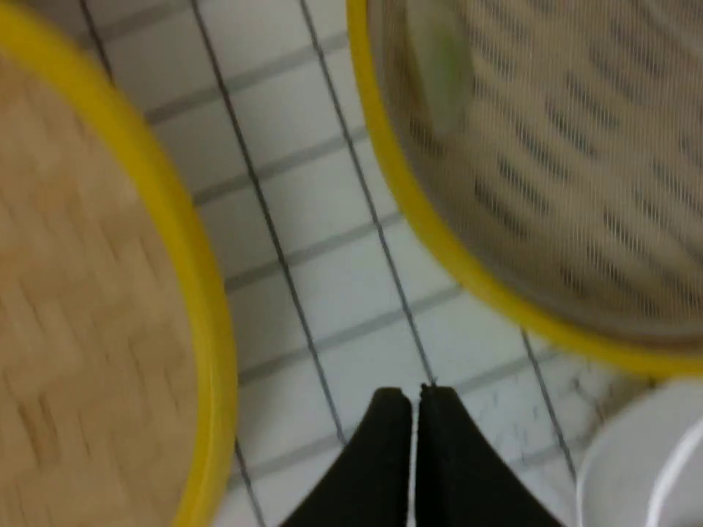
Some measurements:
Give the depth of the surface at <529, 496> relative to the camera. Use millimetres.
Answer: 79 mm
Between the surface at <557, 285> and the surface at <472, 449>, which is further from where the shot was taken?
Answer: the surface at <557, 285>
How far back from the lens is the surface at <288, 331>? Use millimetres.
Answer: 307 mm
